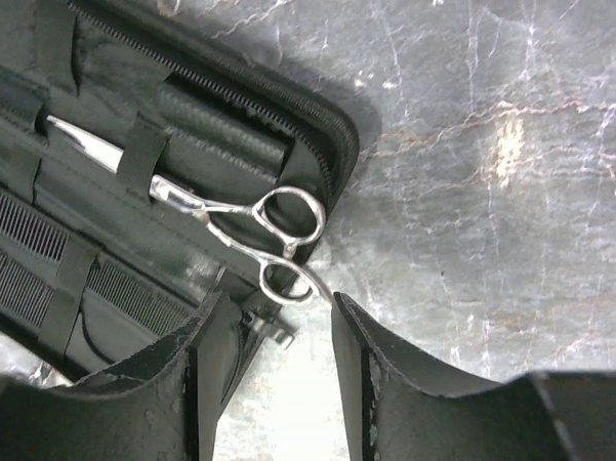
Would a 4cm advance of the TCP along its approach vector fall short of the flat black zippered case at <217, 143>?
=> yes
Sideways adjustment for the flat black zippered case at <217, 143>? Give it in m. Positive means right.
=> -0.026
